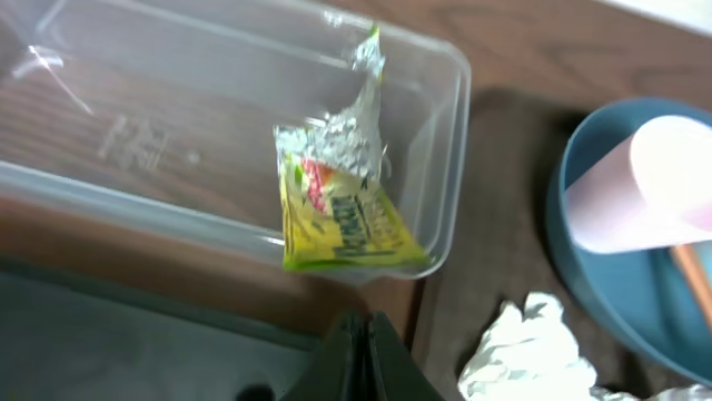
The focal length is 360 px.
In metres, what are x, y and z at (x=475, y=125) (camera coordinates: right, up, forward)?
(0.098, 0.064, 0.303)

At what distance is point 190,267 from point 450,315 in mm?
171

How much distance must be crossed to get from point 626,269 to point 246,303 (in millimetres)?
277

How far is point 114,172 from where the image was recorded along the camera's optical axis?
0.240 m

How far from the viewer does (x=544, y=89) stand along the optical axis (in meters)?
0.334

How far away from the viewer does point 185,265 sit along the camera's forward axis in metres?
0.226

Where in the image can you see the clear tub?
(132,167)

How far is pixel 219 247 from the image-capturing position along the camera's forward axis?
23.3 cm

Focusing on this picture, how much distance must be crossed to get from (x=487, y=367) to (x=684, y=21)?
449 mm

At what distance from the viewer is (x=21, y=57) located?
25.5 cm

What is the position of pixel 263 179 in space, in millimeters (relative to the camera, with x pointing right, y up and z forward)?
(-67, 15, 255)

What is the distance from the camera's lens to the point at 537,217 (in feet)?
0.917

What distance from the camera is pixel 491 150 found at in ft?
0.970

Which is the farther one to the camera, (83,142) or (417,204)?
(83,142)

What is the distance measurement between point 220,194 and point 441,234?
0.157 meters

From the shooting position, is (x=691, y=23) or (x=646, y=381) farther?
(x=691, y=23)

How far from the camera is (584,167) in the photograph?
274mm

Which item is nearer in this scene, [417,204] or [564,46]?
[417,204]
